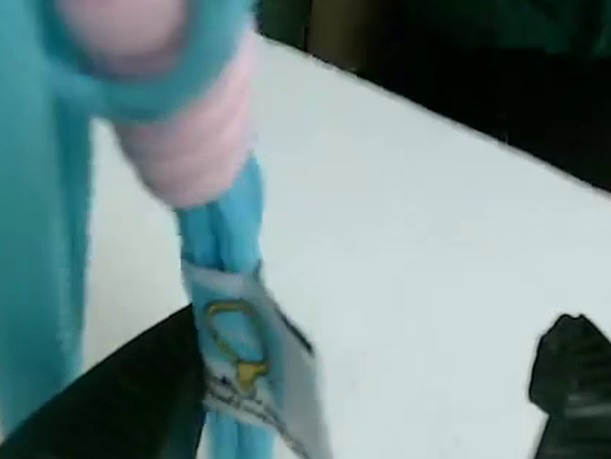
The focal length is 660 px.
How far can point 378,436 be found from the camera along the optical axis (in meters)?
0.242

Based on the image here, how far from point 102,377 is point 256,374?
3.1cm

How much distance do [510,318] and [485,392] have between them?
4.2 centimetres

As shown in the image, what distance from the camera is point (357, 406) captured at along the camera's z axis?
0.249 metres

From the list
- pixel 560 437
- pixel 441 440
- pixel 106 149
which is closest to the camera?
pixel 560 437

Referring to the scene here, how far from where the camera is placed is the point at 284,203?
0.323 metres

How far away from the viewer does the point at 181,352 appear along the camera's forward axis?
116 mm

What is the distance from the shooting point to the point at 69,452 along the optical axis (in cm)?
8.8

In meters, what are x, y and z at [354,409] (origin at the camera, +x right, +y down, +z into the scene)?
(0.018, 0.067, 0.248)

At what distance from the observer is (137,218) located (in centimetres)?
30.3

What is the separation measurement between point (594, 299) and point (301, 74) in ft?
0.689

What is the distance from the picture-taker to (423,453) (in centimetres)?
23.9

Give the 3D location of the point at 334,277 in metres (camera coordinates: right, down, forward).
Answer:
(0.013, 0.021, 0.293)

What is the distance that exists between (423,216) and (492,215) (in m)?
0.036

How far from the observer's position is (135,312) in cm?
26.5

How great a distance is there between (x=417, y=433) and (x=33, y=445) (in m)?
0.180

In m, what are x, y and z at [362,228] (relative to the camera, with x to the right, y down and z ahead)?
(0.027, 0.000, 0.317)

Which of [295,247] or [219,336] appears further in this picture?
[295,247]

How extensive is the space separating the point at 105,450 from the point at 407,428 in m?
0.174

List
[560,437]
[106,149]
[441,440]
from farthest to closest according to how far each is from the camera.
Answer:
[106,149] → [441,440] → [560,437]

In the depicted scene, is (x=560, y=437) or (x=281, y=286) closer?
(x=560, y=437)

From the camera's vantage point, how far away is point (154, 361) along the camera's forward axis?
0.366 feet
